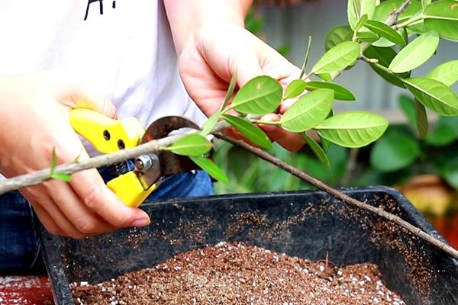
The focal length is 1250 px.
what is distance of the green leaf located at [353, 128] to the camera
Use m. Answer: Roughly 1.179 m
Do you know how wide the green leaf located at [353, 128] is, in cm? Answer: Roughly 3.3 cm
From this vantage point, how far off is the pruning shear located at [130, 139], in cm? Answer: Roughly 113.7 cm
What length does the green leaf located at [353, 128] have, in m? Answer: Roughly 0.068 m
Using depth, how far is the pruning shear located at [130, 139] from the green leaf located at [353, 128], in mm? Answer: Roughly 211 mm
